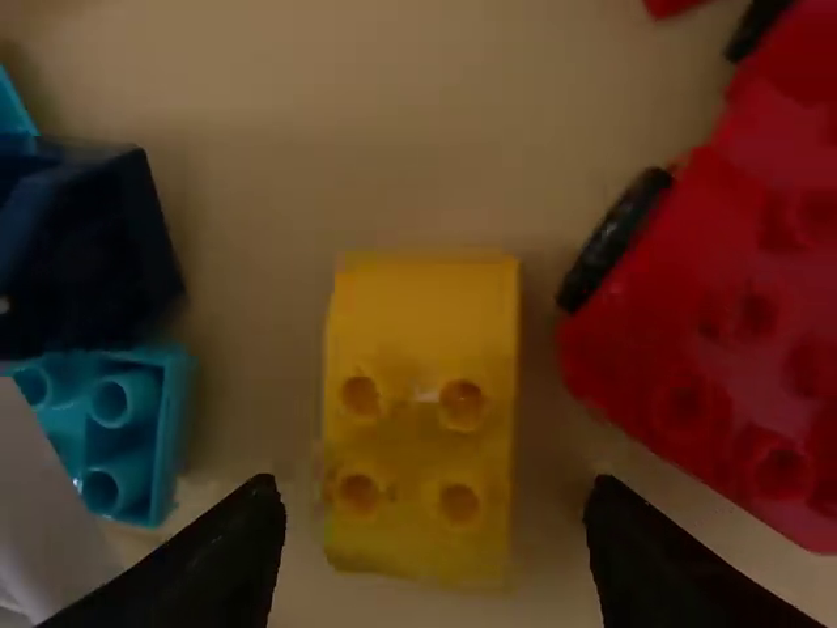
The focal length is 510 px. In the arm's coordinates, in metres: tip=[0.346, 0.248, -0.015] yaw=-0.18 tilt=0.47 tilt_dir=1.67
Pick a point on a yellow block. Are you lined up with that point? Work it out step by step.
Yellow block: at (421, 457)
Where the gripper would land: (432, 504)
Offset right in the image ≈ 0.001 m
Offset up in the image ≈ 0.012 m
Image right, in the arm's axes = (cos(yaw), sin(yaw)) = (cos(-0.18), sin(-0.18)) = (0.984, -0.179)
Image up, in the arm's axes = (-sin(yaw), cos(yaw)) = (0.179, 0.984)
Move = offset right × image right + offset up × image up = 0.001 × (0.984, -0.179) + 0.012 × (0.179, 0.984) = (0.003, 0.012) m
New position = tip + move = (0.346, 0.248) + (0.003, 0.012) = (0.349, 0.260) m
Distance to move = √(0.003² + 0.012²) = 0.012 m
Lined up (within 0.02 m)? 0.012 < 0.02, so yes
